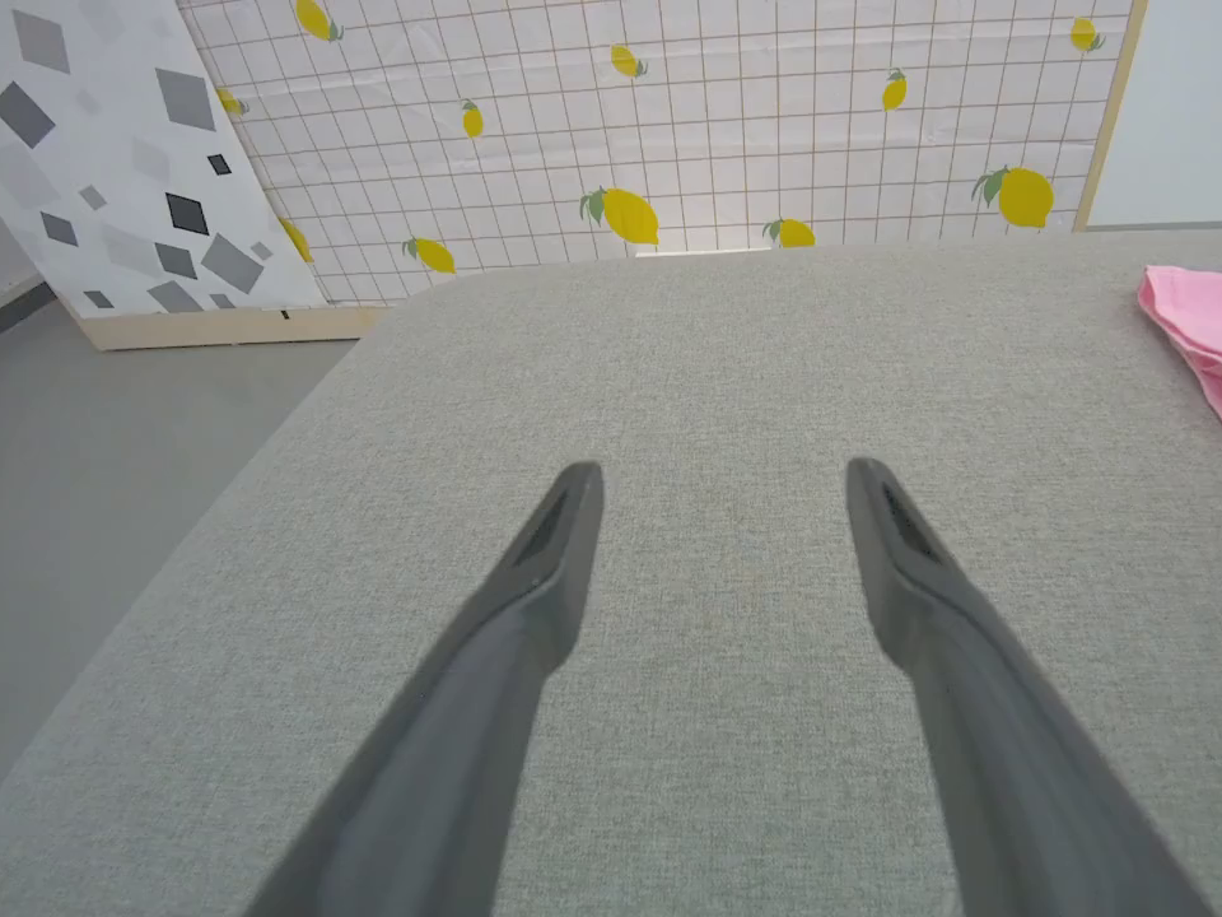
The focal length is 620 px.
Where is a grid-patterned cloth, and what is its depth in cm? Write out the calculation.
Location: (749, 135)
Edge pixels: (248, 151), (1092, 151)
Apparent size = 1092 - 248 = 844 px
Actual size ≈ 124.0 cm
Distance = focal length × actual size / apparent size = 620 × 124.0 / 844 = 91.1 cm
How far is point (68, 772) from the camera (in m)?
0.217
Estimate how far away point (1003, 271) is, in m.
0.400
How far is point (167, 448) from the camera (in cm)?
97.3
